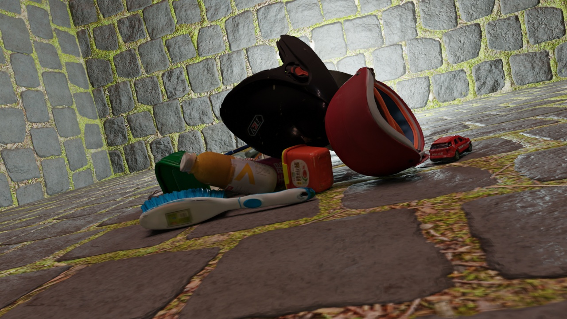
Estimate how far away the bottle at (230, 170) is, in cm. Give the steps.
Edges: (179, 167), (282, 178)
True size: about 20.1 cm
Size in pixels = sqrt((282 - 179)^2 + (178 - 167)^2) = 104 px
Focal length: about 410 px
Distance from the camera = focal length * true size / size in pixels = 410 * 20.1 / 104 = 79.2 cm
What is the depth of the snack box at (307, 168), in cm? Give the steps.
Edges: (282, 168), (332, 168)
True size: about 9.5 cm
Size in pixels = 332 - 282 = 50 px
Distance from the camera = focal length * true size / size in pixels = 410 * 9.5 / 50 = 77.9 cm
